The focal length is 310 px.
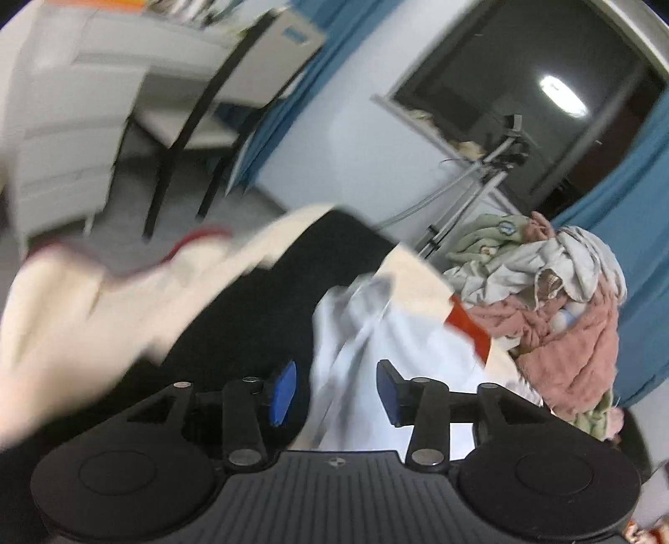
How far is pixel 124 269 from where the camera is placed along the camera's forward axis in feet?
2.740

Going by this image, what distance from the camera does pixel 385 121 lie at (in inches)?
51.20

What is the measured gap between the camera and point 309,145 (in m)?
1.437

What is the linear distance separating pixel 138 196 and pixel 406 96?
1.310 m

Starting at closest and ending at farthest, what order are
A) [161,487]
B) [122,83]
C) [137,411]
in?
[161,487] < [137,411] < [122,83]

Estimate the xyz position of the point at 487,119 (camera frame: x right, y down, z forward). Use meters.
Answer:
(0.728, -0.842, 1.214)

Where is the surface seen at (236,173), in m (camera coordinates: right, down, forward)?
(-0.510, -0.599, 1.425)

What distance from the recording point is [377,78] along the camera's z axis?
1224 millimetres

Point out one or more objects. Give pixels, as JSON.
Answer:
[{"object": "T-shirt", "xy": [356, 335]}]

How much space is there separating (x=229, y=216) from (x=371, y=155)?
2.386 feet

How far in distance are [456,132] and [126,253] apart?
150.1cm

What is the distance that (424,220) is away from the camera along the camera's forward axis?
4.398ft

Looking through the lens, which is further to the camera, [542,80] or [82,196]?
[542,80]

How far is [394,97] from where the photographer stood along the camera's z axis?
128.5 centimetres

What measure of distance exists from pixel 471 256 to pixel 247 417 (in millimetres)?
1236

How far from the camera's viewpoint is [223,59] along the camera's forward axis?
0.743 meters

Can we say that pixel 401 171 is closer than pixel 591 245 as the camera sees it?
No

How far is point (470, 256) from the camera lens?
116.9 centimetres
